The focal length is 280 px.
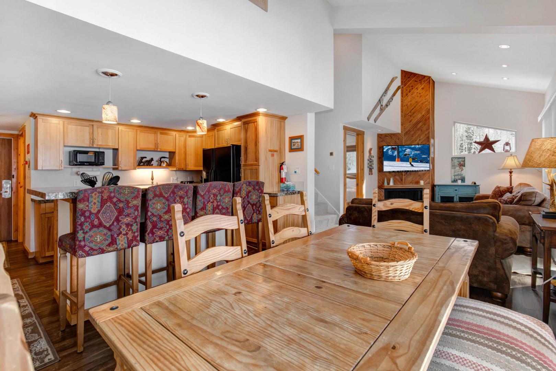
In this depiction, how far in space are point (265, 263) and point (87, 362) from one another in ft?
4.89

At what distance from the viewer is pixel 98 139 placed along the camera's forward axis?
190 inches

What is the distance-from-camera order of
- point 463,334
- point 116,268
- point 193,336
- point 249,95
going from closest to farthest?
point 193,336 < point 463,334 < point 116,268 < point 249,95

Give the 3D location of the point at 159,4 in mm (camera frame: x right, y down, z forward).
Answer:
(-904, -1375, 2166)

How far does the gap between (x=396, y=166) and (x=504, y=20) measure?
14.8 ft

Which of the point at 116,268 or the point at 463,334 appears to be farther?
the point at 116,268

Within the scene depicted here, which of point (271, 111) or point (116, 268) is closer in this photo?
point (116, 268)

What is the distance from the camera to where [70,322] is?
2.22 meters

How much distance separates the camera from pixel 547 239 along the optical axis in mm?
1983

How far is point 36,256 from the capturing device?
3982 millimetres

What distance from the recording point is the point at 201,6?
245cm

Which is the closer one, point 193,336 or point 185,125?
point 193,336

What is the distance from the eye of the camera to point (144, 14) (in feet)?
6.82

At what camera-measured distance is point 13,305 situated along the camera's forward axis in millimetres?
290

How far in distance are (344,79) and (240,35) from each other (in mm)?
3683

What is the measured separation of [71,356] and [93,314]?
59.8 inches

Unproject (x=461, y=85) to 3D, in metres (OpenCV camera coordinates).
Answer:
(4.86, -2.65, 7.54)

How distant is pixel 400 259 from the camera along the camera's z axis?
123 cm

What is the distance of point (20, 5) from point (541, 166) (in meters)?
3.81

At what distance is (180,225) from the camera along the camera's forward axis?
1189 mm

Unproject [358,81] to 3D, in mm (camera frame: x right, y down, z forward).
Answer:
(1617, -2092, 5707)

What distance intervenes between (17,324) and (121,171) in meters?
5.78

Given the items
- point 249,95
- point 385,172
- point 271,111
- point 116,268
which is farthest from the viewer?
point 385,172
